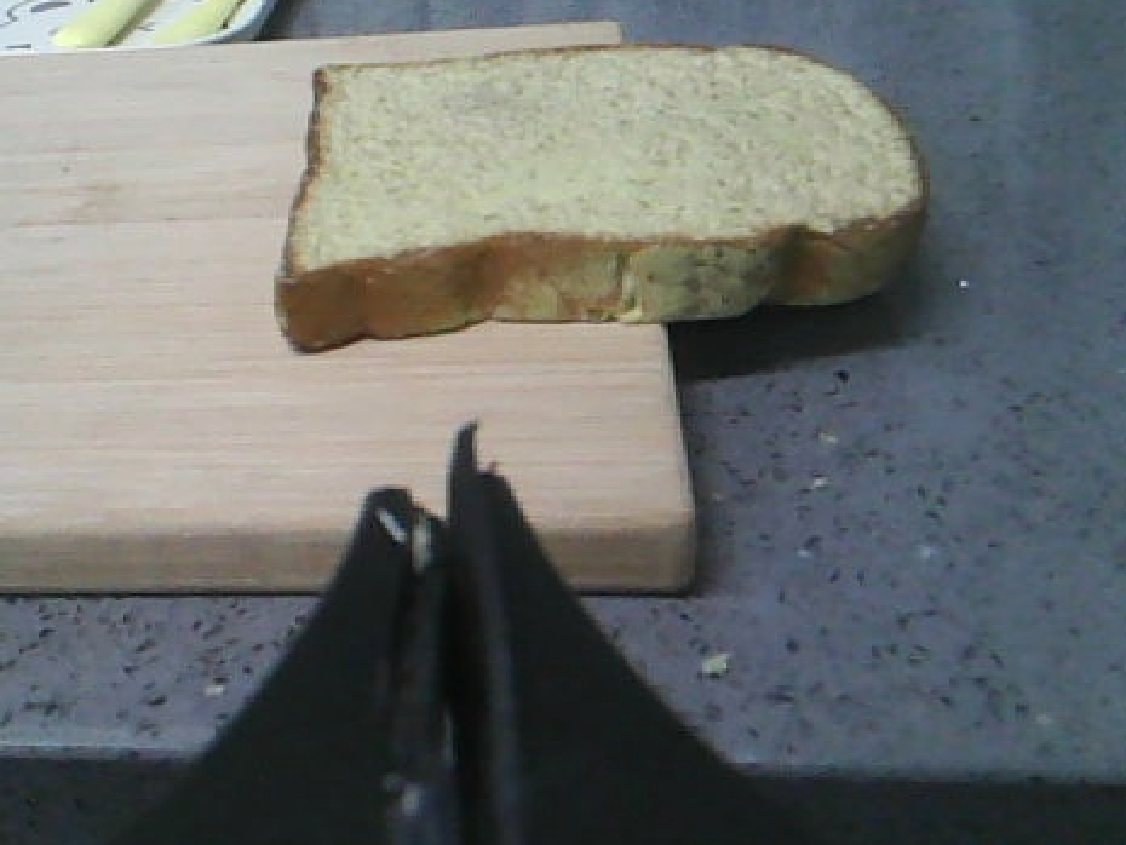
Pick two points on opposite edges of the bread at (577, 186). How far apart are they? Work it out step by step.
Physical size ~ 14.1 cm
Opposite edges: (290, 210), (918, 159)
Size in pixels = sqrt((918 - 290)**2 + (210 - 159)**2) = 630 px
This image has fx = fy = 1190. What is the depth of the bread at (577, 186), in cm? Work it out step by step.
Distance = focal length * physical size / size in pixels = 1190 * 14.1 / 630 = 26.6 cm
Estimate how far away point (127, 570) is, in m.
0.210
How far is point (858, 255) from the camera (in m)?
0.245
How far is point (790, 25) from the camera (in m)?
0.434
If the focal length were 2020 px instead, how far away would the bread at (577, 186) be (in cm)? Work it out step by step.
Distance = focal length * physical size / size in pixels = 2020 * 14.1 / 630 = 45.2 cm
